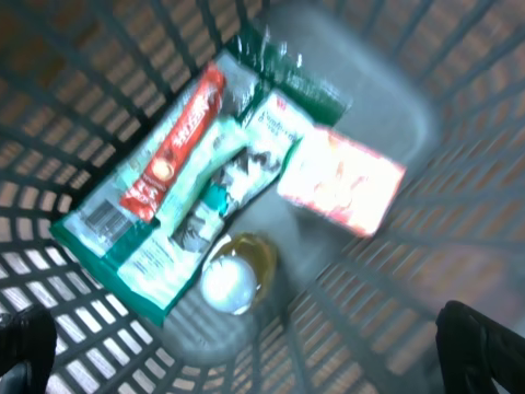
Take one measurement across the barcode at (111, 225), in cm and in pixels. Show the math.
Physical size ≈ 3.5 cm
Edges: (95, 210), (121, 235)
Size in the image = √((121 − 95)² + (235 − 210)²) = 36 px
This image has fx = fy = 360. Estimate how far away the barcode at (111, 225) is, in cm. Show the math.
Depth = focal length × physical size ÷ size in the image = 360 × 3.5 ÷ 36 = 35.0 cm
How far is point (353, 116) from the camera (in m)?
0.355
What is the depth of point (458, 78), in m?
0.292
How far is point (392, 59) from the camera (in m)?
0.341
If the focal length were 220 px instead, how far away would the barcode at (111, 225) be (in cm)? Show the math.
Depth = focal length × physical size ÷ size in the image = 220 × 3.5 ÷ 36 = 21.4 cm
